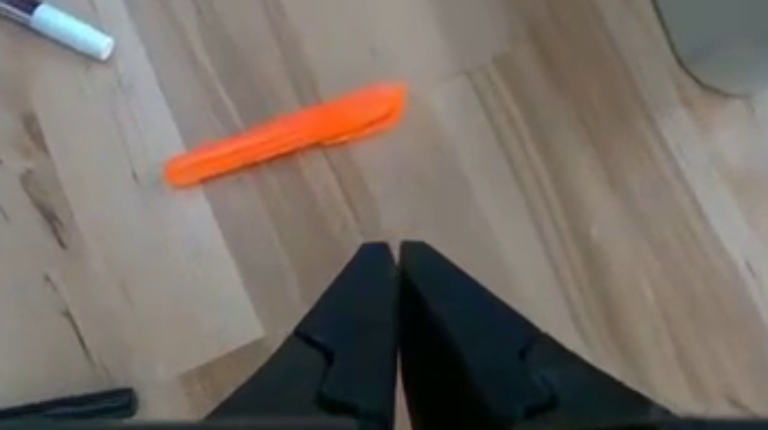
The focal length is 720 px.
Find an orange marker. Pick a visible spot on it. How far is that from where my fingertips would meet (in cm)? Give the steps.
Where the fingertips would meet: at (400, 270), depth ≈ 10.9 cm
Orange marker: at (356, 115), depth ≈ 25.2 cm
Forward = object depth - fingertip depth = 25.2 - 10.9 = 14.3 cm
Right of the fingertips ≈ -0.2 cm
Down from the fingertips ≈ -3.0 cm
Straight-line distance = sqrt(forward^2 + right^2 + down^2) = sqrt(14.3^2 + (-0.2)^2 + (-3.0)^2) = 14.6 cm
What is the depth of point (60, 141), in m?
0.250
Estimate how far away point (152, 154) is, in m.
0.252
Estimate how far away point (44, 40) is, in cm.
25.8
